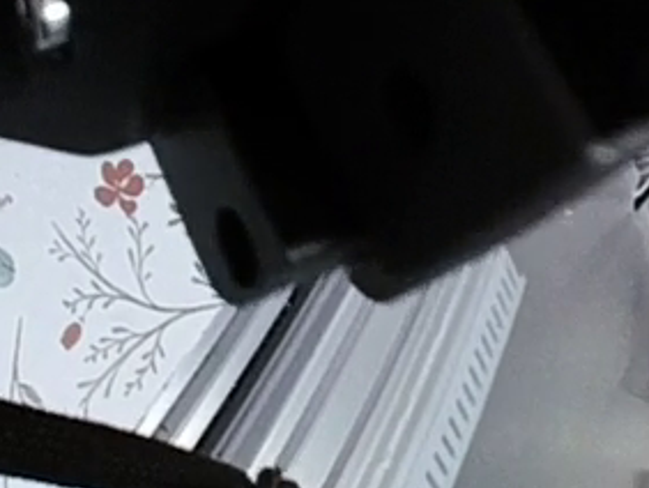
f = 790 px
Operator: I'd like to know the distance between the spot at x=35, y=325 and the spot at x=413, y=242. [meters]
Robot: ~0.17 metres
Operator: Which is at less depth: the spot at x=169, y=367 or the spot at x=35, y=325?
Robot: The spot at x=35, y=325, by the look of it.
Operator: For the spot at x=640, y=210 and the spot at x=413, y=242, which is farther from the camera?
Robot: The spot at x=640, y=210 is further away.
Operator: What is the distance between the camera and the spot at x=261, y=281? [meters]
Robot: I'd say 0.07 metres.
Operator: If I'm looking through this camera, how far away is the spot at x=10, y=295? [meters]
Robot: It's roughly 0.20 metres from the lens.
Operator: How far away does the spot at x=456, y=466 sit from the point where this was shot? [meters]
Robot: Roughly 0.39 metres from the viewpoint.
